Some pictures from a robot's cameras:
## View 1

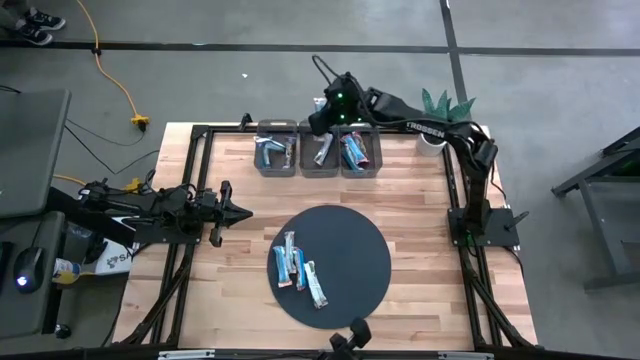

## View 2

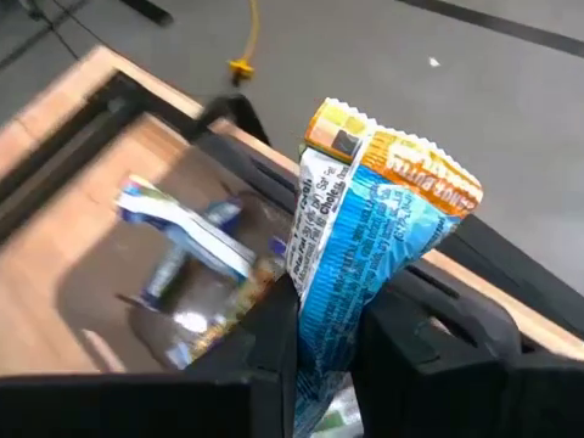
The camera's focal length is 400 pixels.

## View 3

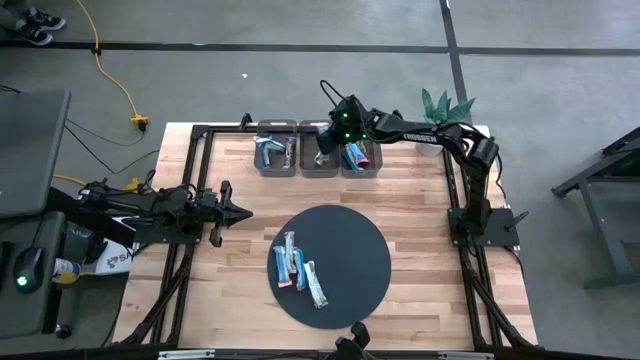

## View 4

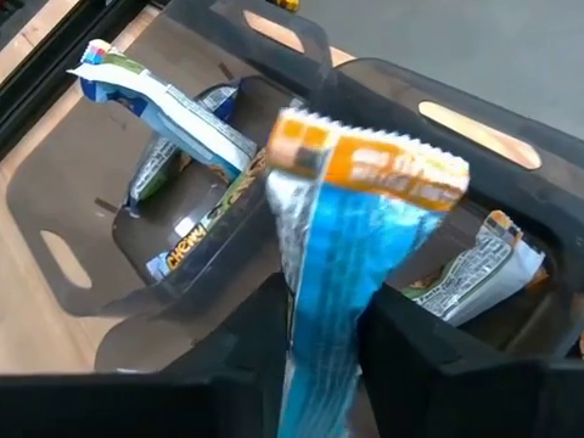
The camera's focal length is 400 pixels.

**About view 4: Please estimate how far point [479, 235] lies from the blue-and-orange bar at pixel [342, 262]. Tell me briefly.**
roughly 129 mm

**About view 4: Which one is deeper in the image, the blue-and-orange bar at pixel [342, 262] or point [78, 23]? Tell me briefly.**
Point [78, 23].

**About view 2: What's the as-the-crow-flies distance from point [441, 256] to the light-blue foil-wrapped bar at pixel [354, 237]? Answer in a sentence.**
It comes to 286 mm.

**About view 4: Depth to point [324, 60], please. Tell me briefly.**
Roughly 212 mm.

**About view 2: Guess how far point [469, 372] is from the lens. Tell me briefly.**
Maybe 45 mm.

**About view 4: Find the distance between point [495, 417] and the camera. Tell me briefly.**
Looks like 45 mm.

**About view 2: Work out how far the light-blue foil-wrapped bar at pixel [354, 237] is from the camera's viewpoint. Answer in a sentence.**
It's roughly 83 mm from the lens.

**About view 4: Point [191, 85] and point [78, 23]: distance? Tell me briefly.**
About 205 mm, straight-line.

